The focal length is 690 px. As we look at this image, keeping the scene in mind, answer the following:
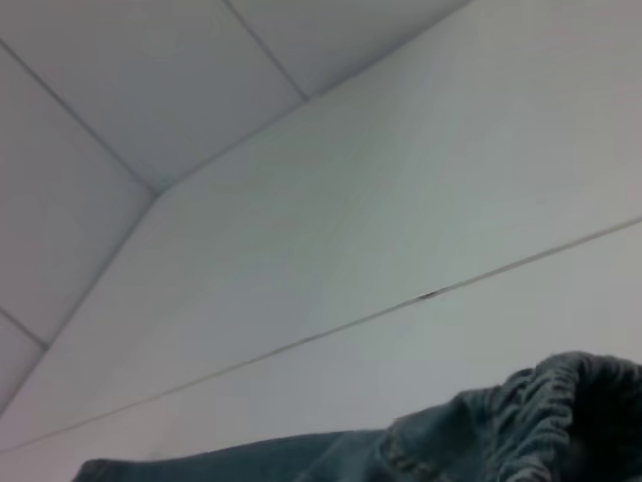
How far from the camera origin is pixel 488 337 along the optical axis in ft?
1.32

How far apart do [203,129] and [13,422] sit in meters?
0.53

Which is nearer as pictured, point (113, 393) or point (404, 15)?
point (113, 393)

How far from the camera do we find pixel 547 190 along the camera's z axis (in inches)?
18.68

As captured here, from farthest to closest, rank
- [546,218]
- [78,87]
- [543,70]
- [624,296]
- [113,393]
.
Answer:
1. [78,87]
2. [113,393]
3. [543,70]
4. [546,218]
5. [624,296]

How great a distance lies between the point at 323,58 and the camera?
1.01 m

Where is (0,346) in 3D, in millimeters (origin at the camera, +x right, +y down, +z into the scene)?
(-442, 147, 965)

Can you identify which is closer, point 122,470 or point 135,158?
point 122,470

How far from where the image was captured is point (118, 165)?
121.9 centimetres

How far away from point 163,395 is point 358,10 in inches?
23.01

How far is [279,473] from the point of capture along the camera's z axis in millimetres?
429

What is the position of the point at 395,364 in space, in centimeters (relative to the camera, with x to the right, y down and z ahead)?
(4.8, 7.9, 44.4)

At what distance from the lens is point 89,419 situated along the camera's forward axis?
0.72 meters

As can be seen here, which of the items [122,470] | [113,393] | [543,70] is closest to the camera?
[122,470]

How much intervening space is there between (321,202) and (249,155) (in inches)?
14.61

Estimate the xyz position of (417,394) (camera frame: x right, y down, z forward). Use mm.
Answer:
(57, 91, 408)

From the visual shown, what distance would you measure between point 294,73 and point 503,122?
1.651ft

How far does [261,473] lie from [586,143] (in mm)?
314

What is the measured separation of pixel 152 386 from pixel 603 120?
18.35 inches

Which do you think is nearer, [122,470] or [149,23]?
[122,470]

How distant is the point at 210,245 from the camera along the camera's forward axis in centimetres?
88.3

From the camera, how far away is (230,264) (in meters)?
0.78

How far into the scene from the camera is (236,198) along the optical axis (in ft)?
3.15
